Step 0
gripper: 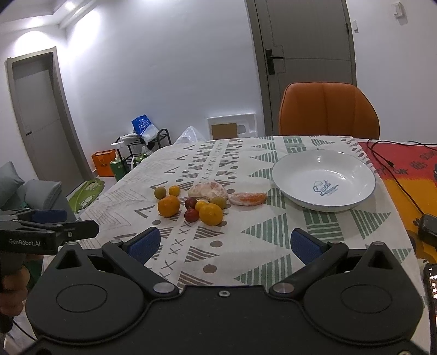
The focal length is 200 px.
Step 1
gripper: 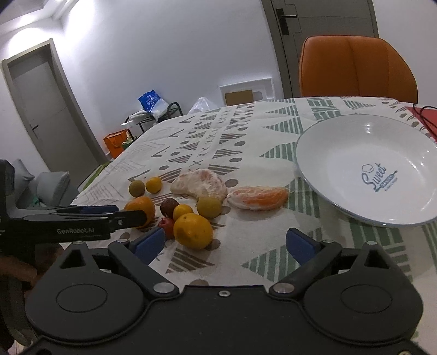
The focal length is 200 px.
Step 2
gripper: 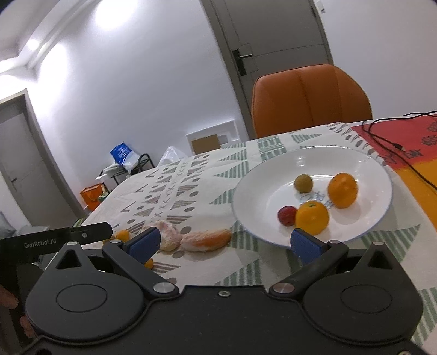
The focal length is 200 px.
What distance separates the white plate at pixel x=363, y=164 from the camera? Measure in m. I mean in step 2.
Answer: 0.23
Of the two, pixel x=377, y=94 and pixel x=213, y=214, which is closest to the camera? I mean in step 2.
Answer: pixel x=213, y=214
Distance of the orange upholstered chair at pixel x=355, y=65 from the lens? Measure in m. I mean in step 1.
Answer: 0.53
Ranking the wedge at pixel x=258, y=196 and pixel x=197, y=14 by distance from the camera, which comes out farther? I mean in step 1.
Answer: pixel x=197, y=14
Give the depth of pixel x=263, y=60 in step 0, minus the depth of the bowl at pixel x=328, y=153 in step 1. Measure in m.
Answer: 1.26
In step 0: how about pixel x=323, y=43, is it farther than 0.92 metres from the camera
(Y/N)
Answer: Y
